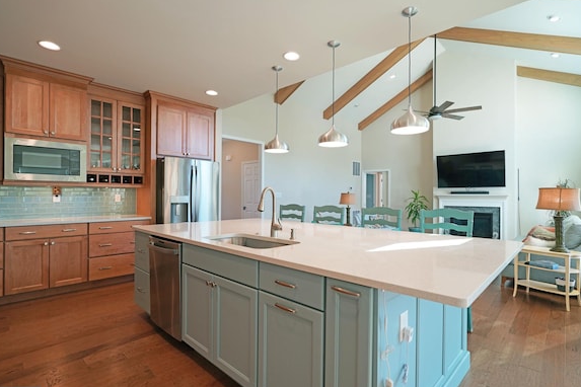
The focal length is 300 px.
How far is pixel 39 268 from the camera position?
3232mm

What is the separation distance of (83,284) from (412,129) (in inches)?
160

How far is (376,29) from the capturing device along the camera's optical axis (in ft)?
8.21

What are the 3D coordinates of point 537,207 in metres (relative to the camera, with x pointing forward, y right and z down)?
(3.35, 2.83, 0.16)

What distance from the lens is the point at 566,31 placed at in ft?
13.4

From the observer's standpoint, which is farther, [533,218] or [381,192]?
[381,192]

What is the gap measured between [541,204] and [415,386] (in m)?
3.12

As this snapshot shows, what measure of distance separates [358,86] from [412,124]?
4787 millimetres

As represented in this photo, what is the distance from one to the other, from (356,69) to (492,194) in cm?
376

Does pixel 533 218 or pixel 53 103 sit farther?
pixel 533 218

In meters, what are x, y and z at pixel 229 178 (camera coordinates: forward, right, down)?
(7.36, -1.50, -0.36)

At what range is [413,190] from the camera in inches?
300

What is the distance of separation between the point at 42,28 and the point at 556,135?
785cm

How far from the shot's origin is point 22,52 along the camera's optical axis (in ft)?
9.84

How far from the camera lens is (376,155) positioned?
329 inches

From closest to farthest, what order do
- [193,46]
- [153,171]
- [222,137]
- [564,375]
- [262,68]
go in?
[564,375], [193,46], [262,68], [153,171], [222,137]

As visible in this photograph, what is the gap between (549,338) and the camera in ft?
7.76

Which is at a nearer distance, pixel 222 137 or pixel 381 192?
pixel 222 137

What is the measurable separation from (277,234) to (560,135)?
6.44 metres

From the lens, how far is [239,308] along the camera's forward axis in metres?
1.63

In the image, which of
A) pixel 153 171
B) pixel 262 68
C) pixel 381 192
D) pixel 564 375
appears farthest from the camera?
pixel 381 192

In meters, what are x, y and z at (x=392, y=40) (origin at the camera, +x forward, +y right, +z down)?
(2.66, 0.92, -1.38)

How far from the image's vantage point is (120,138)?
13.3ft
